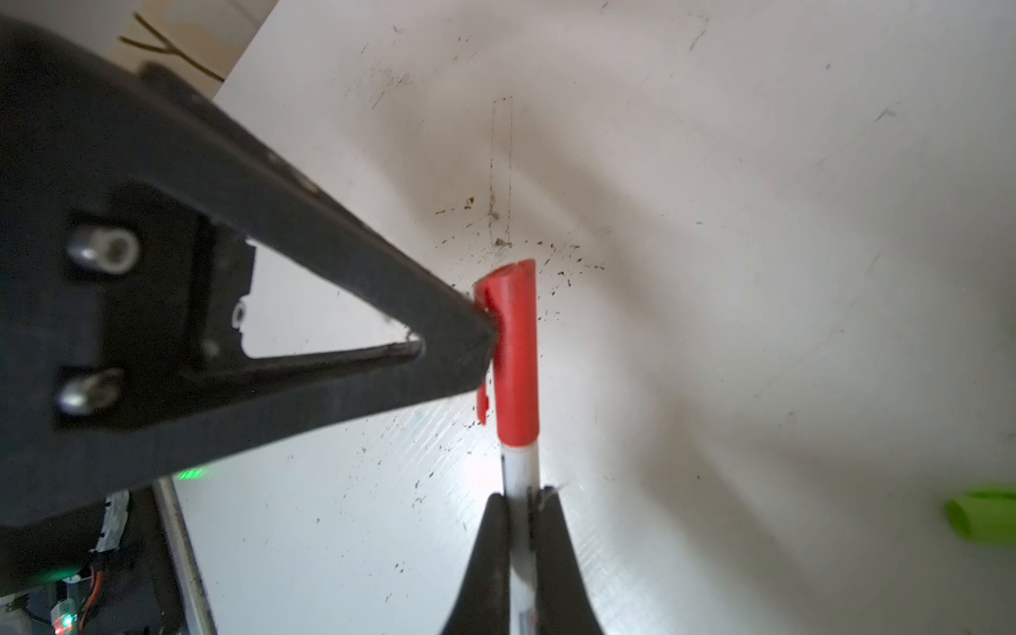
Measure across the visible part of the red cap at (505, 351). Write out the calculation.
Real span ≈ 3.8 cm
Opposite edges: (504, 267), (508, 445)
Apparent span = sqrt((508 - 504)^2 + (445 - 267)^2) = 178 px
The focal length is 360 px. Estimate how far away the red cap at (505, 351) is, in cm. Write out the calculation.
Distance = focal length * real span / apparent span = 360 * 3.8 / 178 = 7.7 cm
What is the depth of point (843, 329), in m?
0.124
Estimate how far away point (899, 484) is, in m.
0.111
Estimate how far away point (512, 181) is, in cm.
18.4
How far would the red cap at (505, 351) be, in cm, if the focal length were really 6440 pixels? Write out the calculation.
Distance = focal length * real span / apparent span = 6440 * 3.8 / 178 = 137.5 cm
